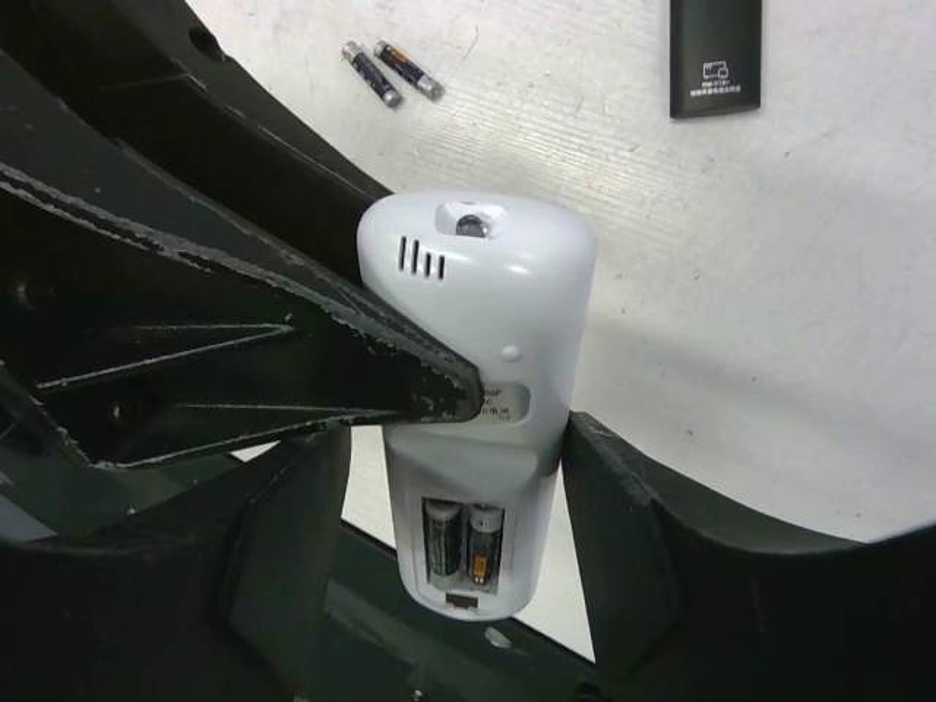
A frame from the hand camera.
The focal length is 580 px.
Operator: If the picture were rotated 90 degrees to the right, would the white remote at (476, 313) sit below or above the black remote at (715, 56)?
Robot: Above
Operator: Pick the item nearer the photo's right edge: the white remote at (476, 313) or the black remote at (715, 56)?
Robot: The black remote
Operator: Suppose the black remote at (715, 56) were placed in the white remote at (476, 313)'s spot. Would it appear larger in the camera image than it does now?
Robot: Yes
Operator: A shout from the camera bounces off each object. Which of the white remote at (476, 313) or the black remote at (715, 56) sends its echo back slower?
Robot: The black remote
